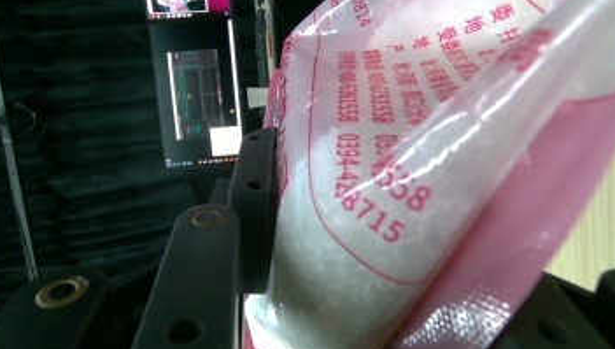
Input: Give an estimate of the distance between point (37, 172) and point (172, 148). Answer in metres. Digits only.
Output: 0.98
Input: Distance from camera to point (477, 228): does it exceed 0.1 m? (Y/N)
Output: N
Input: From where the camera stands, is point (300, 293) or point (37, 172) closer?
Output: point (300, 293)
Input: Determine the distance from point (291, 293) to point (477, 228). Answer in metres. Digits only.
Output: 0.04
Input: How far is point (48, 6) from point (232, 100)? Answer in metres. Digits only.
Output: 1.26
